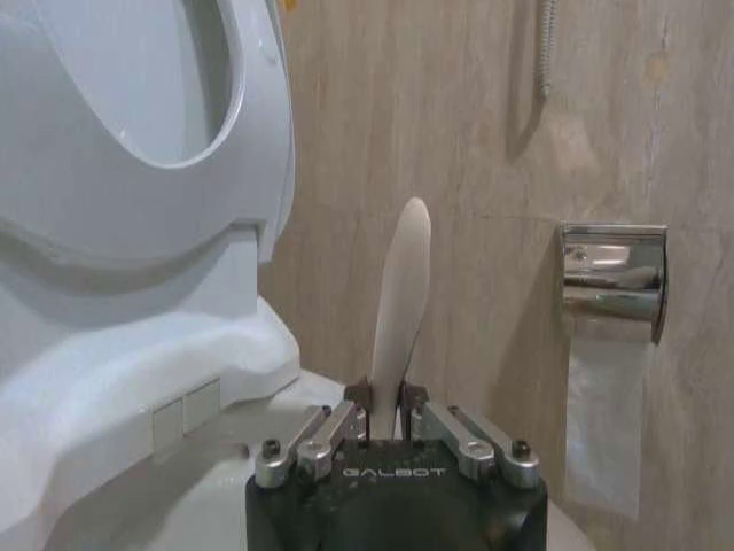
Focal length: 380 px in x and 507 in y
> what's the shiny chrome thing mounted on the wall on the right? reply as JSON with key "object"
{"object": "toilet paper holder"}
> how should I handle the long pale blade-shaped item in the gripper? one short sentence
Keep a steady grip and don't let its tip bump the wall or the raised seat.
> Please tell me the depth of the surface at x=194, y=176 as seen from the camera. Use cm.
35.1 cm
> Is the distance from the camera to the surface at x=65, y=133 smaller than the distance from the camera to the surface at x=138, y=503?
Yes
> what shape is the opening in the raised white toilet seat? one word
Oval
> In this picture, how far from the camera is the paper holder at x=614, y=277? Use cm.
53.9 cm
